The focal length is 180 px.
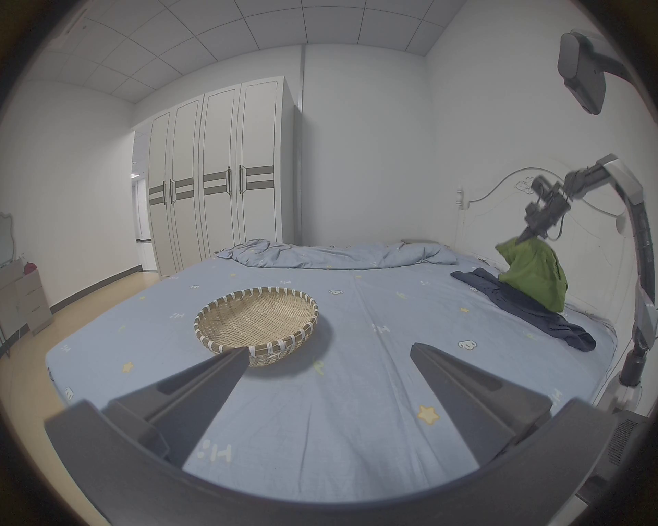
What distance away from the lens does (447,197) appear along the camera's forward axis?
4.902 ft

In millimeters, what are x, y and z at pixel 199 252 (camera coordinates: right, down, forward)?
(-1239, -106, 1466)

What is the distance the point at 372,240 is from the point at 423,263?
94.8 cm

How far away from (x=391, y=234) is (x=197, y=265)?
181.7 centimetres

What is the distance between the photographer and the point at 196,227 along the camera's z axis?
1.395 meters

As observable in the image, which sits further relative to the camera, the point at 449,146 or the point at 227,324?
the point at 449,146

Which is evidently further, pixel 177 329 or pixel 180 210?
pixel 180 210

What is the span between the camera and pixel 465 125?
40.75 inches

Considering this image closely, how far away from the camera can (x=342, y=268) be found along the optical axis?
3.007ft

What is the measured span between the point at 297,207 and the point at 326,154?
63.1 centimetres

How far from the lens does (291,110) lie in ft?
4.579

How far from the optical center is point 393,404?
23.2 cm

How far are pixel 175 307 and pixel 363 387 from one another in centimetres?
63.0

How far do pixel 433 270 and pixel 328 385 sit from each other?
2.812 feet

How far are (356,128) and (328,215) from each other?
1006 millimetres

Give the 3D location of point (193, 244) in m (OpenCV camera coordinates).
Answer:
(-1.300, -0.181, 1.442)

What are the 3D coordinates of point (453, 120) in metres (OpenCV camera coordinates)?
(1.188, -1.365, 1.178)

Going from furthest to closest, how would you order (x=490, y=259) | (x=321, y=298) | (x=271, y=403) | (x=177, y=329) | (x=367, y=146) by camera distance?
1. (x=367, y=146)
2. (x=490, y=259)
3. (x=321, y=298)
4. (x=177, y=329)
5. (x=271, y=403)

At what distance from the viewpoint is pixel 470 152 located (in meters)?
1.071

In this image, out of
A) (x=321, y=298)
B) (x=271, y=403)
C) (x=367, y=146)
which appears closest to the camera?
(x=271, y=403)

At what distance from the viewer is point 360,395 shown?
25.4 centimetres

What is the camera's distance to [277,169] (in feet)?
4.173
